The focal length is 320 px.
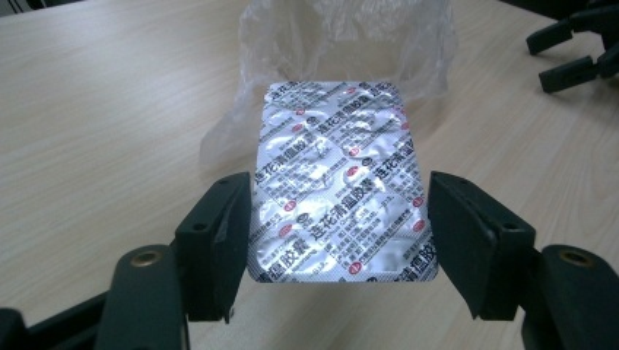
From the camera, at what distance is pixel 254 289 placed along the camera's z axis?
0.547 ft

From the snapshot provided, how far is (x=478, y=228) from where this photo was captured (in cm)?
7.3

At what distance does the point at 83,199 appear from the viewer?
0.641 ft

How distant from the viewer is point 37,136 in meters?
0.227

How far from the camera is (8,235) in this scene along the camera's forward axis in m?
0.176

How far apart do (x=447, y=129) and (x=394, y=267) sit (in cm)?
21.1

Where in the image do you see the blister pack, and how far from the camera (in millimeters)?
[339, 178], 107 millimeters

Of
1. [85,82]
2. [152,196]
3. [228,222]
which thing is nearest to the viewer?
[228,222]

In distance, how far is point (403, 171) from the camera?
10.9cm

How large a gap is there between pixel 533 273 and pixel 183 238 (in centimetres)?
7.5

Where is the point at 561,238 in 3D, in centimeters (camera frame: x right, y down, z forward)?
(16.3, 4.1, 20.3)

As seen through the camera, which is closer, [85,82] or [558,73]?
[85,82]

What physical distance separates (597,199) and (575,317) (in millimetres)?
244

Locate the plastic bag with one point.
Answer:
(343, 44)

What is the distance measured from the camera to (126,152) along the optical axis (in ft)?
0.732

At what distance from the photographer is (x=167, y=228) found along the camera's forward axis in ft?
0.613

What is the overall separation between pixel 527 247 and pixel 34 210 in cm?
24.2

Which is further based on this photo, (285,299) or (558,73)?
(558,73)

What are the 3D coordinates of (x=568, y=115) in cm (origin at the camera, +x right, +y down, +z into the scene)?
(24.4, -5.6, 29.6)
